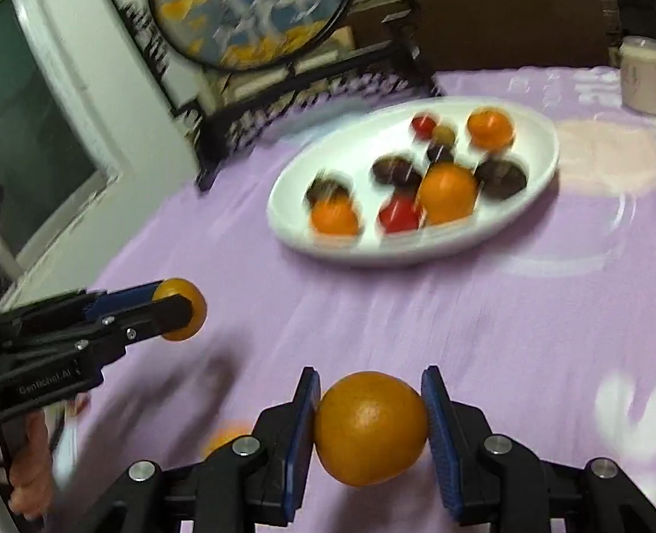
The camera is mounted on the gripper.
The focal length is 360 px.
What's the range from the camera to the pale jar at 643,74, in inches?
around 9.5 in
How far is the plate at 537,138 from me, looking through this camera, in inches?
around 10.2 in
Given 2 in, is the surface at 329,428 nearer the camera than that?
no
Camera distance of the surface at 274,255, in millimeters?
around 316 mm
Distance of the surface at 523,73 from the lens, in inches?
around 17.7 in
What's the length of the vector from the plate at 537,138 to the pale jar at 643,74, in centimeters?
around 19.7 cm
